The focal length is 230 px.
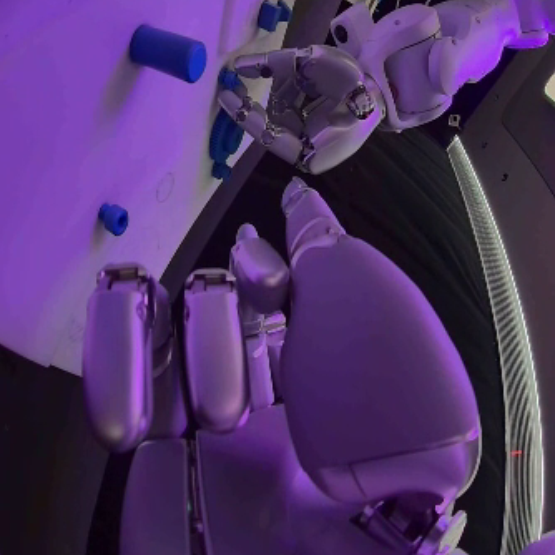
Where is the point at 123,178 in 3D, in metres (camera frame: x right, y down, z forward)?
(-0.099, -0.049, 0.120)

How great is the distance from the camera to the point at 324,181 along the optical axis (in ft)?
3.364

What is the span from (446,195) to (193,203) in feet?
6.744

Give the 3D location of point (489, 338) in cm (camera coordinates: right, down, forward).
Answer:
(133.9, 33.0, 99.4)

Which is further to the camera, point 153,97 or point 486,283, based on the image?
point 486,283

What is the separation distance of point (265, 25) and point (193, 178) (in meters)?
0.144

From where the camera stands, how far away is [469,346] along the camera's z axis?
2.996 feet

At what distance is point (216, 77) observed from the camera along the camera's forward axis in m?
0.170

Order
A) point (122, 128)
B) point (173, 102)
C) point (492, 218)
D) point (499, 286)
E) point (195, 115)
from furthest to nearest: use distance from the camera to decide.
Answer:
point (492, 218) > point (499, 286) > point (195, 115) > point (173, 102) > point (122, 128)

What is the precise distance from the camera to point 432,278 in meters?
1.016

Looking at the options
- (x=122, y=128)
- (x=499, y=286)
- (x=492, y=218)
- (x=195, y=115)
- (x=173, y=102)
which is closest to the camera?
(x=122, y=128)

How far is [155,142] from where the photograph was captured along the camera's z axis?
13.5 centimetres

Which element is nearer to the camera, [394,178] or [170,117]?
[170,117]

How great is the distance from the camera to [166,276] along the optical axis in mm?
256

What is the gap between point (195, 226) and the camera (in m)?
0.290

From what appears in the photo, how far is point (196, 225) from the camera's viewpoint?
292 millimetres

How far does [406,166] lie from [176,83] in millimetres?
1751

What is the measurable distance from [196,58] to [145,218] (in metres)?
0.120

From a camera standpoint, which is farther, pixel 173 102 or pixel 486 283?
pixel 486 283

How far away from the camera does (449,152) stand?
212.7 centimetres

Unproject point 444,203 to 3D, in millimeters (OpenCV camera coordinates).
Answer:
(1338, -483, 1439)

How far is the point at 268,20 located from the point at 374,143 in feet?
4.981

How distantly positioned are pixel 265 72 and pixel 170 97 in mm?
102
